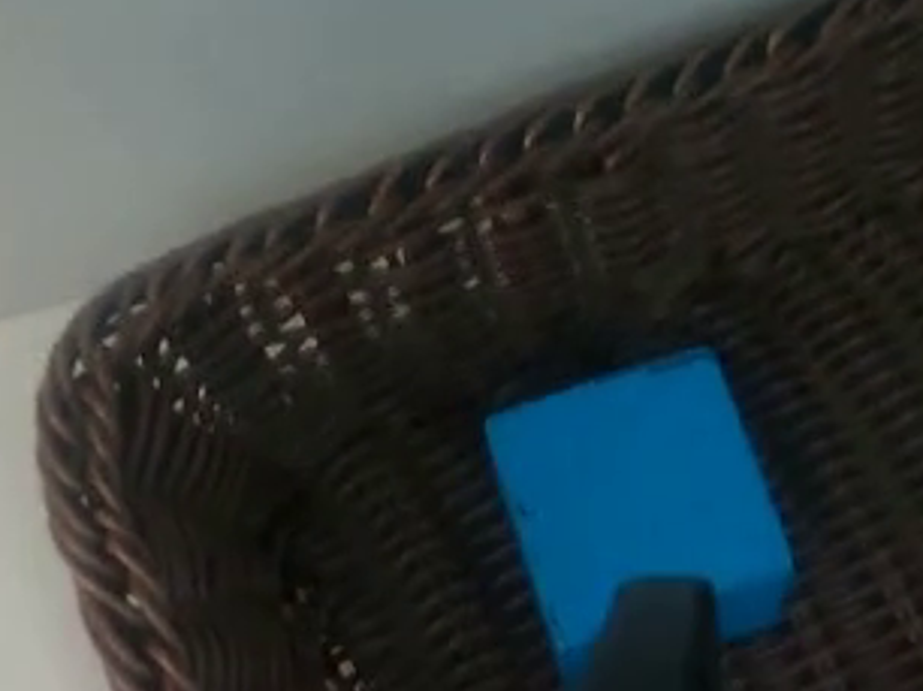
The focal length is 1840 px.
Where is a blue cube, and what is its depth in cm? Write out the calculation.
Position in the image: (625, 475)
Edges: (522, 554), (760, 478)
Size in pixels = √((760 - 522)² + (554 - 478)²) = 250 px
Real size ≈ 4.9 cm
Distance from the camera = focal length × real size / size in pixels = 1840 × 4.9 / 250 = 36.1 cm
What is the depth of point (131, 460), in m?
0.368
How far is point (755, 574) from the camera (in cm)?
35.9
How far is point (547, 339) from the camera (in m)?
0.431
